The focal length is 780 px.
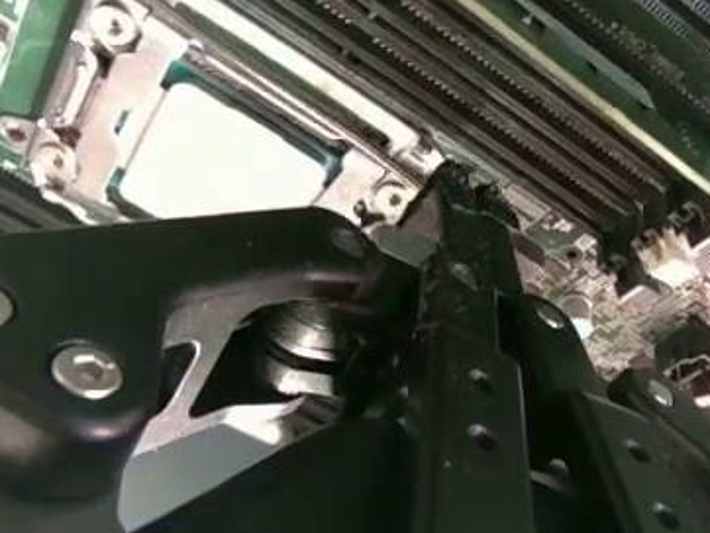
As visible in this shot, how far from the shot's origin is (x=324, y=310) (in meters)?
0.11

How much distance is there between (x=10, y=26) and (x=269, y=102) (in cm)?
6.0

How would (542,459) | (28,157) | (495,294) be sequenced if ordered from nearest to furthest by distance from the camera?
1. (542,459)
2. (495,294)
3. (28,157)

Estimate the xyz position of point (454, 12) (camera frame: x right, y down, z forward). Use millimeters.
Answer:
(19, -48, 145)

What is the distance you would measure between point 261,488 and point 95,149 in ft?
0.44

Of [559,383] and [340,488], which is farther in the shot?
[559,383]

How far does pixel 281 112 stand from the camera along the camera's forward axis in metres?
0.17

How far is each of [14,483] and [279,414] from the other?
0.05 m

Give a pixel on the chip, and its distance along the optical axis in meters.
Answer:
[222,147], 0.175 meters

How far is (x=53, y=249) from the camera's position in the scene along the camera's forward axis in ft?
0.27

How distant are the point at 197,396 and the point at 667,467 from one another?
59 millimetres

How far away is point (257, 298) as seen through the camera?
9.7 centimetres

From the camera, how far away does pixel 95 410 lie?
6.9cm

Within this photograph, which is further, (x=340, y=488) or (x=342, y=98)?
(x=342, y=98)

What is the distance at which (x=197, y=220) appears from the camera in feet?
0.32

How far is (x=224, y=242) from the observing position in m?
0.10

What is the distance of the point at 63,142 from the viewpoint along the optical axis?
0.616 feet

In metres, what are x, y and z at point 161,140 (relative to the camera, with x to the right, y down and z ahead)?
(-0.043, -0.028, 0.177)
